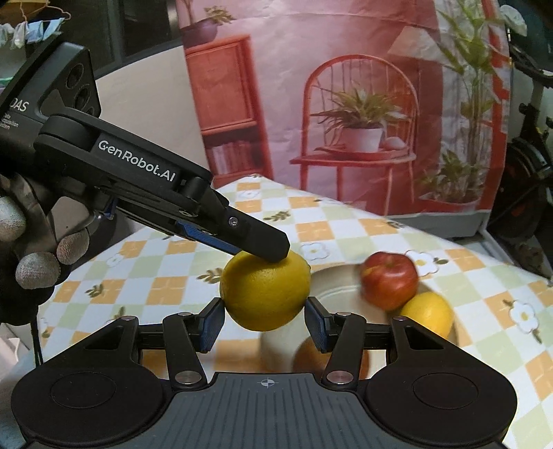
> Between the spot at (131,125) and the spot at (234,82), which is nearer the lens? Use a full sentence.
The nearer to the camera, of the spot at (234,82) and the spot at (131,125), is the spot at (234,82).
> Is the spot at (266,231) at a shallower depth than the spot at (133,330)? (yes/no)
No.
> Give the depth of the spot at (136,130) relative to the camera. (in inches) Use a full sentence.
Seen from the camera, the spot at (136,130) lies at a depth of 40.8 in.
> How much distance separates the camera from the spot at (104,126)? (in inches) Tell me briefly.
The spot at (104,126) is at a depth of 3.0 in.
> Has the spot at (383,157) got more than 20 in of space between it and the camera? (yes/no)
Yes.
